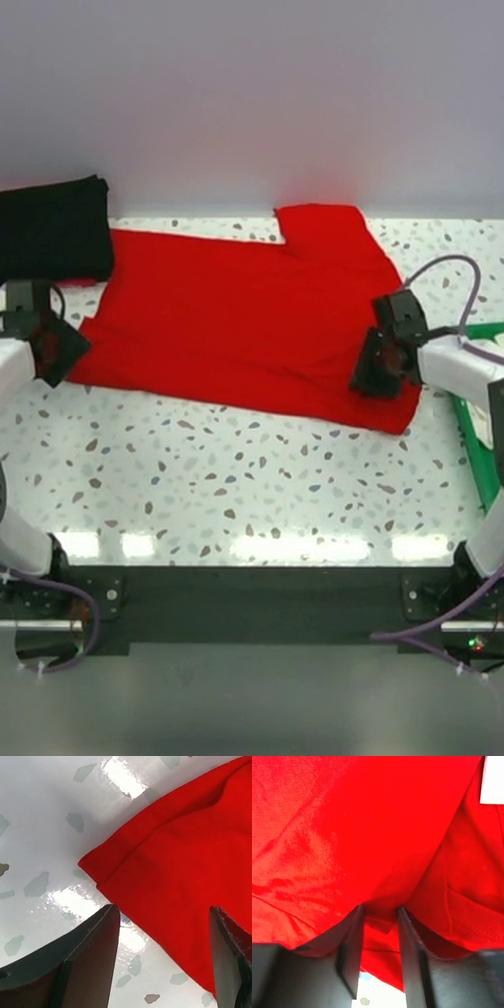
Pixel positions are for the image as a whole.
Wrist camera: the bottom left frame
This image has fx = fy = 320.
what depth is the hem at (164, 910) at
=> 20.3 centimetres
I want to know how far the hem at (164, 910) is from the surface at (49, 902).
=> 6.9 centimetres
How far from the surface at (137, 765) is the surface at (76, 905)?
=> 8.7 centimetres
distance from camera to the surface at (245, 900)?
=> 21.3 centimetres
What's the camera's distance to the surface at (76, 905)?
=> 19.1 centimetres
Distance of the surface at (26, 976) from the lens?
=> 7.7 centimetres
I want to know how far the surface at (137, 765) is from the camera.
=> 16.8 centimetres
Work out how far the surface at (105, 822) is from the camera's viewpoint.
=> 17.6 centimetres
